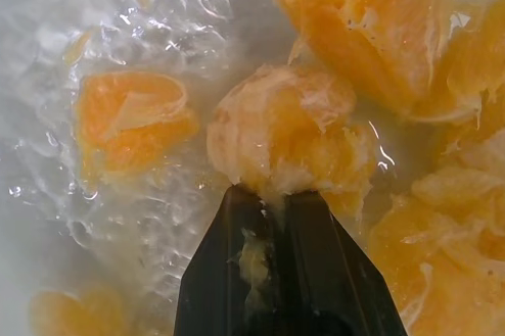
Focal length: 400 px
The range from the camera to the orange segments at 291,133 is 82mm.
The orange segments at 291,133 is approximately 39mm in width.
